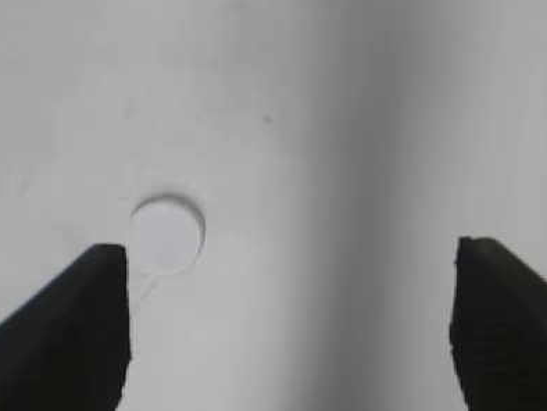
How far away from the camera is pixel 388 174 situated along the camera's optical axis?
0.357 meters

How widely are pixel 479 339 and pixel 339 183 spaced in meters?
0.253

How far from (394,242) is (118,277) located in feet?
0.864

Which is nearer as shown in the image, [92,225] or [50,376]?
[50,376]

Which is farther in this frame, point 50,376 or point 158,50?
point 158,50

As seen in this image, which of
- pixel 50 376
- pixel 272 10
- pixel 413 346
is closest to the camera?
pixel 50 376

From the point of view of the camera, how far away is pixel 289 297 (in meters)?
0.370

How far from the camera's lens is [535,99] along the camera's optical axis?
349mm

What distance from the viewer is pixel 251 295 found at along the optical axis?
36.9cm

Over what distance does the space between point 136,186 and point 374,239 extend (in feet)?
0.420

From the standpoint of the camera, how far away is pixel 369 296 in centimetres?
36.9

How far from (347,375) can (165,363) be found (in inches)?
3.86

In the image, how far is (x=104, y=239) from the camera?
364mm

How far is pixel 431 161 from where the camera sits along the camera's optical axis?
1.167 ft

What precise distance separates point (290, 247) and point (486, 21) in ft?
0.511

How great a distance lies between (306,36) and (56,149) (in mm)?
141

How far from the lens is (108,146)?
0.355 m

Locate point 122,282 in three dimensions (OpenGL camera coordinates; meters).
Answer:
(-0.026, -0.013, -0.120)

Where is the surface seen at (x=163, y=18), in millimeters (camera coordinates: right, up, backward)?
(-56, 95, -343)

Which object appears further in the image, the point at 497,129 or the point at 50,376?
the point at 497,129

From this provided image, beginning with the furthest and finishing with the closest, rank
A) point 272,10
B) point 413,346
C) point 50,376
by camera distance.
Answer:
point 413,346
point 272,10
point 50,376

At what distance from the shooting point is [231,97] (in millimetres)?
350

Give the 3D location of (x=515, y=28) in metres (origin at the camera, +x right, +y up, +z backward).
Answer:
(0.125, 0.091, -0.342)
